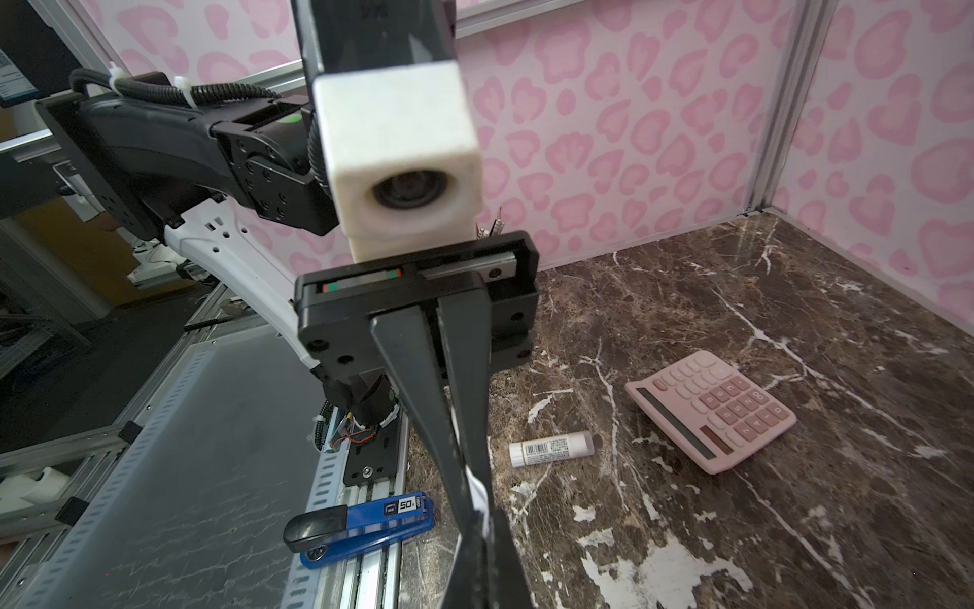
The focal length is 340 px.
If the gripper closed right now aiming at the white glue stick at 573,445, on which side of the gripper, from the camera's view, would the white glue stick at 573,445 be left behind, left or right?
right
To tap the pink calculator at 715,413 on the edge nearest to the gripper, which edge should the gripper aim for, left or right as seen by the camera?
left
